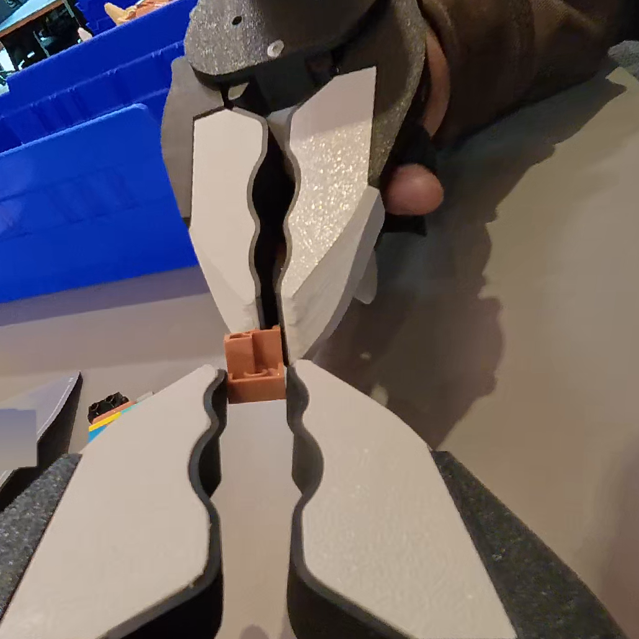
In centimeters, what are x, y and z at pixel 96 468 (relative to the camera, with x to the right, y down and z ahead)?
(-4.1, 2.8, 8.3)

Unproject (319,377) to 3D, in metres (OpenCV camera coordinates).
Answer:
(-0.001, 0.015, 0.119)

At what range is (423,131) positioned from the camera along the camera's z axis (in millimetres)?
192

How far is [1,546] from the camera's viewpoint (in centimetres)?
6.6

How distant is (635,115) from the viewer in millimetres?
309

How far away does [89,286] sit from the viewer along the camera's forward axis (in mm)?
365

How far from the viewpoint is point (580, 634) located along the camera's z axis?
62mm

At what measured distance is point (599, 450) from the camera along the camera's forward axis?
17.4 cm

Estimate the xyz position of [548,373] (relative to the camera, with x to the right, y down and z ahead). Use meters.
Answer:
(0.085, 0.023, 0.201)

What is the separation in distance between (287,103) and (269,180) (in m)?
0.036

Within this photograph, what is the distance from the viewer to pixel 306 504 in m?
0.080

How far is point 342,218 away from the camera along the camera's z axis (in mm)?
153

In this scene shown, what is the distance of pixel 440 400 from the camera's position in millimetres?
205
